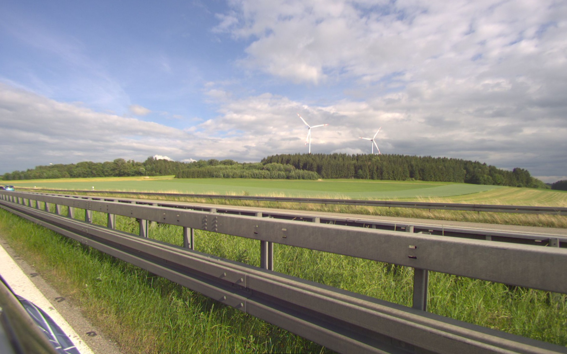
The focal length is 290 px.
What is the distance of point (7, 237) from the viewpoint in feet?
26.7

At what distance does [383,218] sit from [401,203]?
167 centimetres

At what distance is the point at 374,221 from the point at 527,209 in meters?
6.07

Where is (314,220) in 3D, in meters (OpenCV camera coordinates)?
(1.62, 1.96, 13.36)

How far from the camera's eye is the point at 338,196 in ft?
60.3

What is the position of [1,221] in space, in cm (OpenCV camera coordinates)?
(-980, 155, 1042)

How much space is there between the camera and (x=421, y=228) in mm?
10750

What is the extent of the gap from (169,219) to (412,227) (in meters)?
10.8

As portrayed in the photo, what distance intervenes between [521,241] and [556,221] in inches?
195

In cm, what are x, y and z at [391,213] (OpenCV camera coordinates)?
(583, 189, 1531)

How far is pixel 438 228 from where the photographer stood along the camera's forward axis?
10.8 m

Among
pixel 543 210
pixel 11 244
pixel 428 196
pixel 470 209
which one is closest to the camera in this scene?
pixel 11 244

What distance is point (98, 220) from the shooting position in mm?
7515

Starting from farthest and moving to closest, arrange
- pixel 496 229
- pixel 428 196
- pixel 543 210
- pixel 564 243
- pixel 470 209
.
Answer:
pixel 428 196, pixel 470 209, pixel 543 210, pixel 496 229, pixel 564 243

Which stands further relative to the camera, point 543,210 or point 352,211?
point 352,211

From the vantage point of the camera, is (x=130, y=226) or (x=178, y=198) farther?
(x=178, y=198)

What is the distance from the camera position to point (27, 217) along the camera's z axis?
338 inches

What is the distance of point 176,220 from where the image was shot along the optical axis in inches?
554

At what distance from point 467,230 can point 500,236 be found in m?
1.13

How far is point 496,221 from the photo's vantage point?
1232 centimetres

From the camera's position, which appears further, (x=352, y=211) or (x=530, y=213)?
(x=352, y=211)

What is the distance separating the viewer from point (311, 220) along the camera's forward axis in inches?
529

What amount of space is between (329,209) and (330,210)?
186 mm
